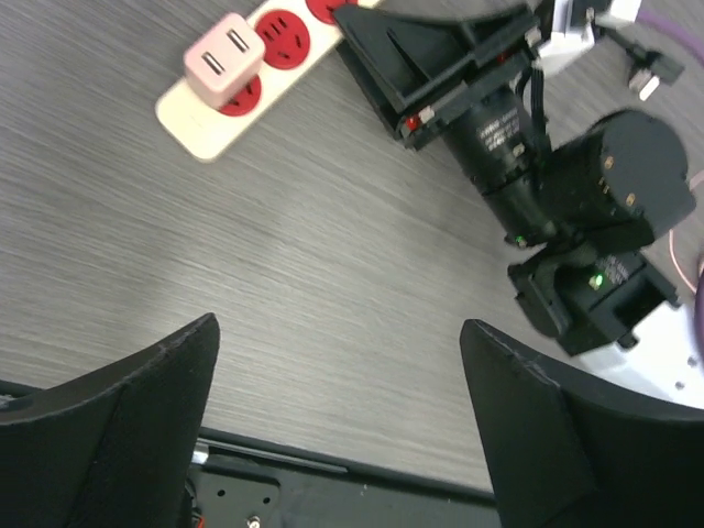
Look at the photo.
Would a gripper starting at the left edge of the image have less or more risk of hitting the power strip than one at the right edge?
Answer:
more
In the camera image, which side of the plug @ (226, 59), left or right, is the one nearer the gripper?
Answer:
right
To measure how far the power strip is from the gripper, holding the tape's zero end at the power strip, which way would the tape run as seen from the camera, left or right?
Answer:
right
